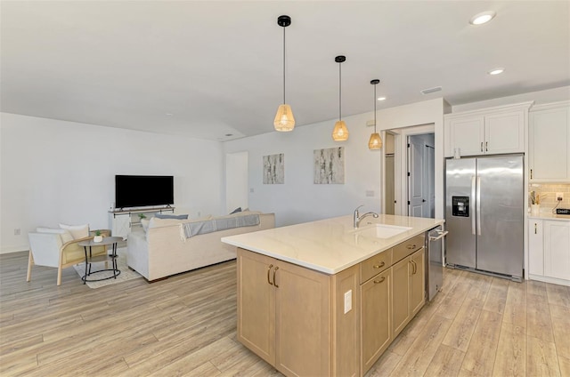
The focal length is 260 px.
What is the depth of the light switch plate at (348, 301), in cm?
162.1
